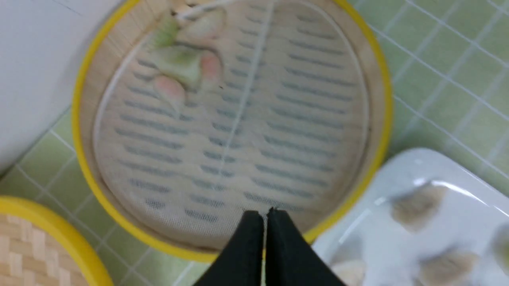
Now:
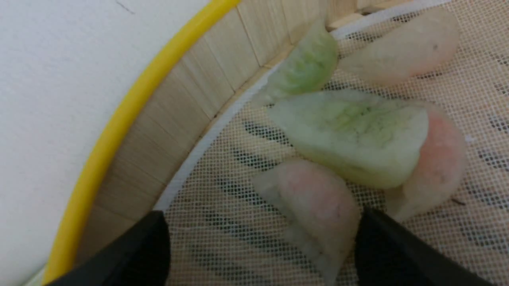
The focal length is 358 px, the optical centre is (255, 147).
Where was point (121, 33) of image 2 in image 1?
[79, 27]
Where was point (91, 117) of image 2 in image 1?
[67, 65]
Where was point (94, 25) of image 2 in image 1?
[69, 26]
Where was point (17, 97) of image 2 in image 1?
[40, 59]
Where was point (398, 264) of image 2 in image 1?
on the gripper
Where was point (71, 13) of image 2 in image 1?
[61, 23]
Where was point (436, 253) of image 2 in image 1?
on the gripper
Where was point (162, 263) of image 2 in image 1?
on the gripper
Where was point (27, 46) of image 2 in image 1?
[45, 39]
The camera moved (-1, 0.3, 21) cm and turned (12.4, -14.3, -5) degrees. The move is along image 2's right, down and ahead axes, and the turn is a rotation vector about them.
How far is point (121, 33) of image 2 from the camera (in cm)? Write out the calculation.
Match in image 1: (79, 27)
Lens distortion: small
With the camera's turn undone = (79, 27) rotated by (-12.4, 14.3, 5) degrees = (192, 105)
Shift in y = 105 - 33 = 72 px
Pixels from centre = 105 - 147 = -42 px
Depth = (focal length * move down - pixels from centre * move ahead) / shift = (358 * 0.3 - (-42) * 21) / 72 = (107.4 - (-882)) / 72 = 989.4 / 72 = 13.7 cm
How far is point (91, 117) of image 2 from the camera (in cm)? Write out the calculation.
Match in image 1: (67, 65)
Lens distortion: small
With the camera's turn undone = (67, 65) rotated by (-12.4, 14.3, 5) degrees = (177, 137)
Shift in x = 177 - 91 = 86 px
Pixels from centre = 177 - 255 = -78 px
Depth = (focal length * move right - pixels from centre * move ahead) / shift = (358 * (-1) - (-78) * 21) / 86 = (-358 - (-1638)) / 86 = 1280 / 86 = 14.9 cm
